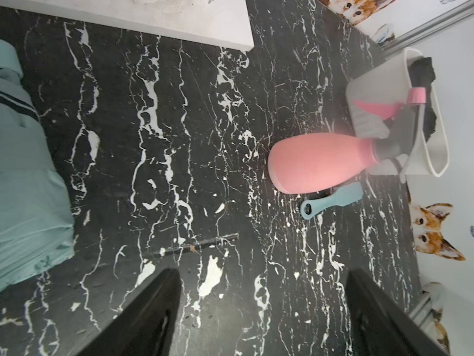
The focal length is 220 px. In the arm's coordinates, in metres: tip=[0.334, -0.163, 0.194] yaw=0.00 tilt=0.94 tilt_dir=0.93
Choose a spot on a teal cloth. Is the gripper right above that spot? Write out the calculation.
Teal cloth: at (3, 184)
Spot straight below the gripper: (154, 241)
Error right in the picture ≈ -0.104 m
Error up in the picture ≈ 0.043 m
Picture right, in the arm's axes = (cos(yaw), sin(yaw)) = (cos(0.00), sin(0.00)) = (1.000, 0.000)
Picture up, in the arm's axes = (-sin(yaw), cos(yaw)) = (0.000, 1.000)
Move = error right × picture right + error up × picture up = -0.104 × (1.000, 0.000) + 0.043 × (0.000, 1.000) = (-0.104, 0.043) m
New position = tip + move = (0.334, -0.163) + (-0.104, 0.043) = (0.230, -0.120) m
Length of the move = √((-0.104)² + 0.043²) = 0.113 m
Lined up (within 0.02 m)? 0.113 ≥ 0.02, so no
